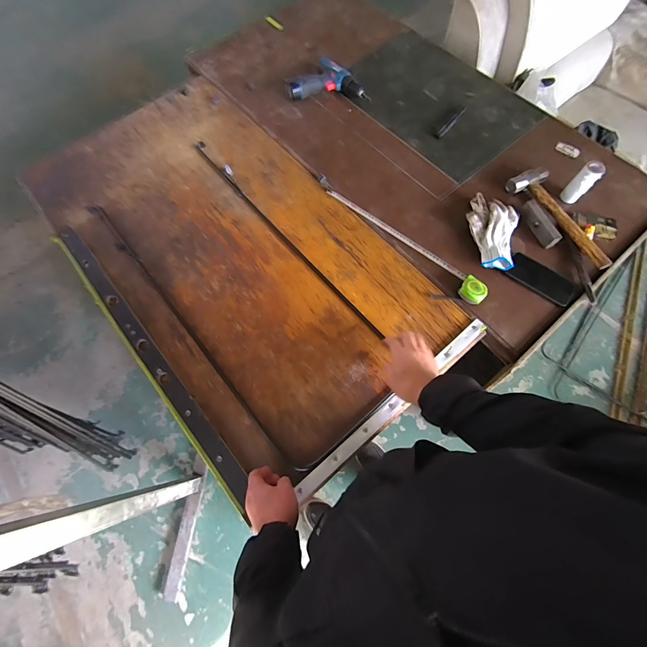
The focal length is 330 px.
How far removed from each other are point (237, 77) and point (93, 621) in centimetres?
198.6

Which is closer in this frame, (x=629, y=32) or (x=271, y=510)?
(x=271, y=510)

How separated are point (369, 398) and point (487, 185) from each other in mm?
657

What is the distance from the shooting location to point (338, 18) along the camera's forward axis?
3.710ft

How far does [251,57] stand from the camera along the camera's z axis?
109.4cm

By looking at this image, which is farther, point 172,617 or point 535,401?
point 172,617

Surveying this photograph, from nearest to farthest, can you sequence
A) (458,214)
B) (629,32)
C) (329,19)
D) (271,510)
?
(271,510)
(458,214)
(329,19)
(629,32)

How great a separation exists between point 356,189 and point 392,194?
9.9 cm

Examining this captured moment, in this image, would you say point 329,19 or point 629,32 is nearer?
point 329,19

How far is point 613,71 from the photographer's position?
152.4 centimetres

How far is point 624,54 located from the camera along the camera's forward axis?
57.77 inches

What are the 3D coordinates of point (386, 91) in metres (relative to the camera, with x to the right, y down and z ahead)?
(0.202, -0.742, 1.040)

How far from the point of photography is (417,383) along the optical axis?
59.5 cm

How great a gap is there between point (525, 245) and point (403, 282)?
1.089 feet

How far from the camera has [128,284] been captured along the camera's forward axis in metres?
0.806

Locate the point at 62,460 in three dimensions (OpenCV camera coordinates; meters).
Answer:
(-1.103, 0.578, 1.376)

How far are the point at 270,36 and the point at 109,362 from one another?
1549mm

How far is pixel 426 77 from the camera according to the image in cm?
102.7

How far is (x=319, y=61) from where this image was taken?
1.040 metres

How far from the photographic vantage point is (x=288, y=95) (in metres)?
1.013

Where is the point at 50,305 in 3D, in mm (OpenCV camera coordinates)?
(-1396, -92, 1668)

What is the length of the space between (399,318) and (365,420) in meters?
0.245

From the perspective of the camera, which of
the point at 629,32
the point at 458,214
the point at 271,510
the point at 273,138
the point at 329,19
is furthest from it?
the point at 629,32
